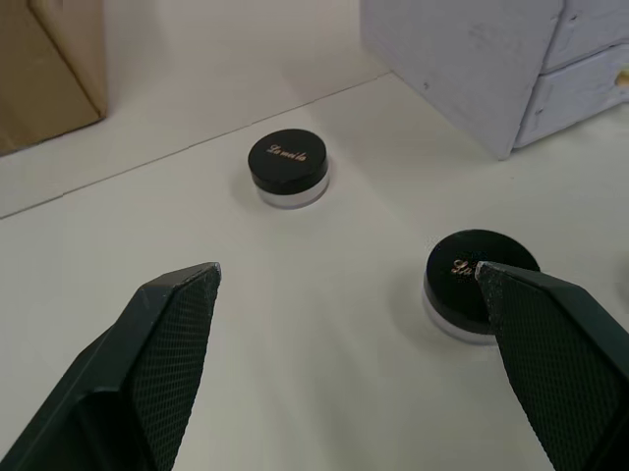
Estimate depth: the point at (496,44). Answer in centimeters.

21.3

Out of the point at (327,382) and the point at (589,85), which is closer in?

point at (327,382)

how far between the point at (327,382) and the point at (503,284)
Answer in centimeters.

11.9

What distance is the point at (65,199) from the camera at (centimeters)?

30.3

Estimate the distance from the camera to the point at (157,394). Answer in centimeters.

6.4

